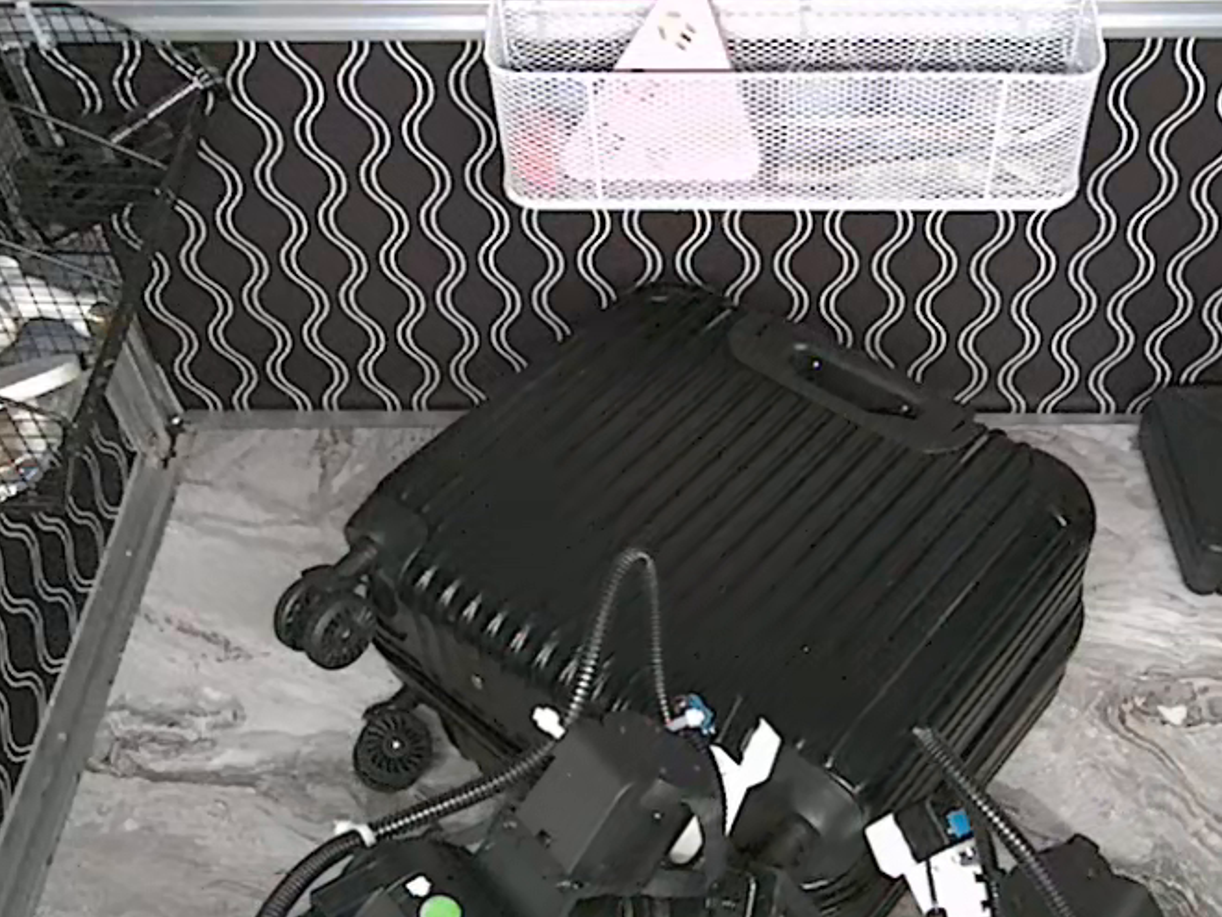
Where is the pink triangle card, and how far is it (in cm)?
(673, 110), 87.5 cm
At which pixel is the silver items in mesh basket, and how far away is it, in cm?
(6, 351), 86.8 cm
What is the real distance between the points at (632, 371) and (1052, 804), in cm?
43.0
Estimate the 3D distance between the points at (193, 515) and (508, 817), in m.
0.70
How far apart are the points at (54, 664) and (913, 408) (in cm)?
71.0
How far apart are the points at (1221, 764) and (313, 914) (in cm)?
70.3
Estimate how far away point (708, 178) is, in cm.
91.5
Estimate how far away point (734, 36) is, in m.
0.94
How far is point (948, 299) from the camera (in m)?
1.17
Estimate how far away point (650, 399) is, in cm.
94.2
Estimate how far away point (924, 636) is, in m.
0.81
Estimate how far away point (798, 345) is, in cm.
98.5
